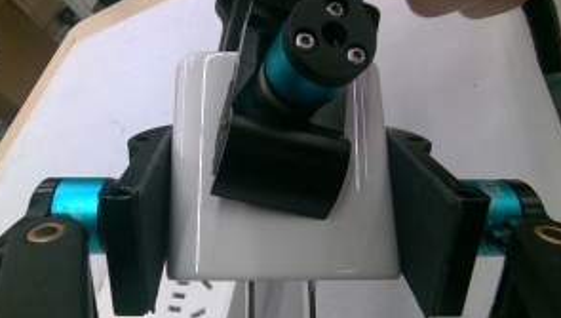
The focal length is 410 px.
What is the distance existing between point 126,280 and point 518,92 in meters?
0.214

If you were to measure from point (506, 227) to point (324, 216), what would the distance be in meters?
0.033

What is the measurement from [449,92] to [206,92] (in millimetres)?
181

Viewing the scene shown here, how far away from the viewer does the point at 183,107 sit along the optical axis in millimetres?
95

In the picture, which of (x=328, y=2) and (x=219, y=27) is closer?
(x=328, y=2)

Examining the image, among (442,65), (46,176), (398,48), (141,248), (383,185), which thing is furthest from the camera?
(46,176)

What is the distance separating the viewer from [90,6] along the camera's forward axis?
8.571 feet

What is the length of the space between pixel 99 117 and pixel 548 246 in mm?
406

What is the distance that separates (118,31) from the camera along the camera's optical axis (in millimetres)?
521

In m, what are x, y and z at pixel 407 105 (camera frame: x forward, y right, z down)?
(0.244, 0.072, -0.030)

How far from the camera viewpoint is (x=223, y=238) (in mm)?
87

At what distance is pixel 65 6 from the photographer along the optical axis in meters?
2.812

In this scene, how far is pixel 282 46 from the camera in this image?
0.088 metres

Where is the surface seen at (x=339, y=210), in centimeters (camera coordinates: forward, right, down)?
(9.1, 1.2, 1.1)

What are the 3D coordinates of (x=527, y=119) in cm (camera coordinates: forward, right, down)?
(20.9, 11.7, -1.9)

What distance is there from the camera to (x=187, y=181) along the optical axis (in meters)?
0.090

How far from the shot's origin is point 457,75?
24.2 cm

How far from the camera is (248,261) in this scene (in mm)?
87

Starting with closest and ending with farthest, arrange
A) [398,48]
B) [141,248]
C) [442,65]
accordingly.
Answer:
1. [141,248]
2. [442,65]
3. [398,48]

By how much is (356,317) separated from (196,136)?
0.429 feet

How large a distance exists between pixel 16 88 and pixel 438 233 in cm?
287.1

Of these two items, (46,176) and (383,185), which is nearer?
(383,185)
